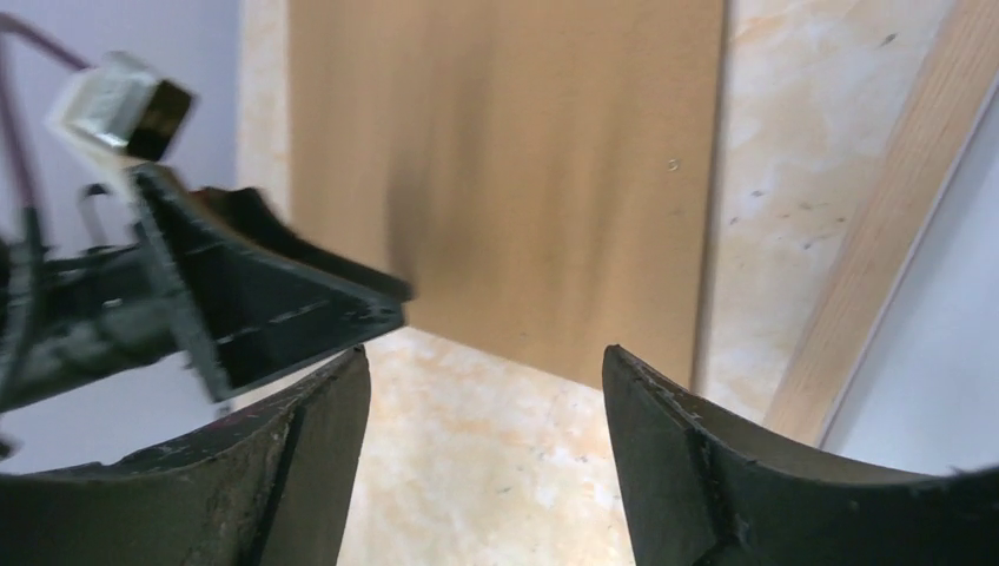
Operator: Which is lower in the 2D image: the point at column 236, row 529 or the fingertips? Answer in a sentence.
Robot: In the 2D image, the point at column 236, row 529 appears lower than the fingertips.
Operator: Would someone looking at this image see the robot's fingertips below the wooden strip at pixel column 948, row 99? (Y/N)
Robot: Y.
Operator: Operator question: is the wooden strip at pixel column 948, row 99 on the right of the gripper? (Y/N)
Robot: Y
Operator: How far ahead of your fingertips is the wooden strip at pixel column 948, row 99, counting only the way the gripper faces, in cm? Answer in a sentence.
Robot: To be level with the wooden strip at pixel column 948, row 99, the gripper must still advance 4.6 centimeters.
